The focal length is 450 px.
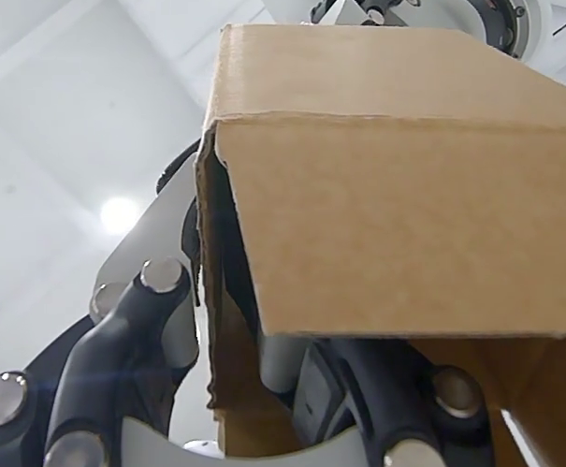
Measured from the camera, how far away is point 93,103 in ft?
12.141

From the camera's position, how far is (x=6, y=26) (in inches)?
124.75

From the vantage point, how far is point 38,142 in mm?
3649

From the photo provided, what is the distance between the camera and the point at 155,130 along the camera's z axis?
4043mm

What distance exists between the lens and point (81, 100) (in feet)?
11.965

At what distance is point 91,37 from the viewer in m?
3.449

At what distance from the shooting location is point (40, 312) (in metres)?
4.459

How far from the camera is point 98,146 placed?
389.8 centimetres

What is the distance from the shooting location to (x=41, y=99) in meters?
3.497
